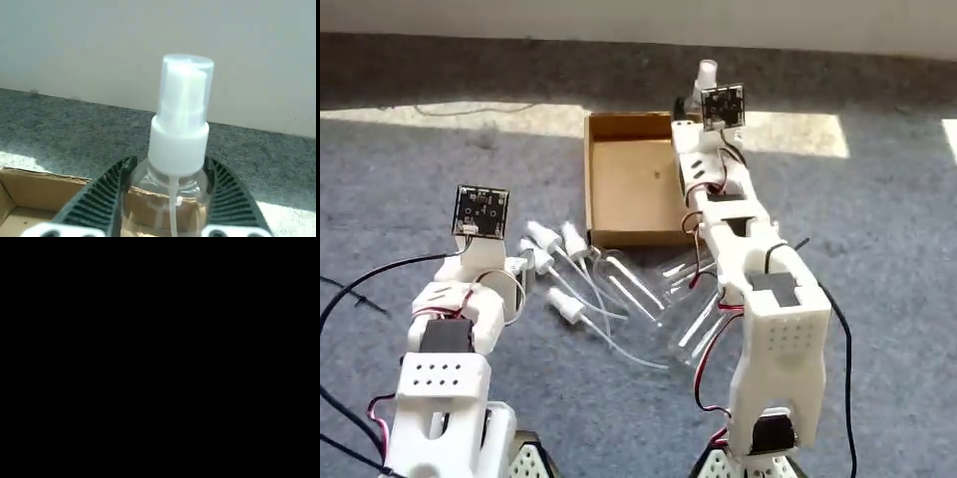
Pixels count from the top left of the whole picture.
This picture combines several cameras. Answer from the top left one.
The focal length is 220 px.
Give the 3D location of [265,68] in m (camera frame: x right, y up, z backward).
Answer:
(0.111, 0.055, -0.244)

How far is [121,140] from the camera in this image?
9.91 inches

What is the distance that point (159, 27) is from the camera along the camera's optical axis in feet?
0.789

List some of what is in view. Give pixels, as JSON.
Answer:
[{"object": "clear bottle", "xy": [168, 198]}]

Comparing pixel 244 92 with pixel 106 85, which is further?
pixel 106 85

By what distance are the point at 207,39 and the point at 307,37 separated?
0.097 metres

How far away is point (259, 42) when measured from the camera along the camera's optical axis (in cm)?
23.1

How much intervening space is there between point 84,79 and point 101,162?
0.124 meters

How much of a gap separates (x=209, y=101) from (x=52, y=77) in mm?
210

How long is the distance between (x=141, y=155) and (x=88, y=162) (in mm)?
53

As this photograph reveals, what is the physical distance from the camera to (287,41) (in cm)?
22.6

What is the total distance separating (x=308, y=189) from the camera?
0.705 ft

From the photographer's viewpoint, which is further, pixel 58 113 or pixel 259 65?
pixel 58 113

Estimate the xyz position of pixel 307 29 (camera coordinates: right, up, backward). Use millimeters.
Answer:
(140, 87, -216)

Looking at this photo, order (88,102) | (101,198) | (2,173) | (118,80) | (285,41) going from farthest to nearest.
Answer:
1. (88,102)
2. (118,80)
3. (285,41)
4. (2,173)
5. (101,198)

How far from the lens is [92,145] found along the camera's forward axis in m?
0.244

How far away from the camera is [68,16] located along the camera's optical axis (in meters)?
0.252

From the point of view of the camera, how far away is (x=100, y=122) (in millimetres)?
275
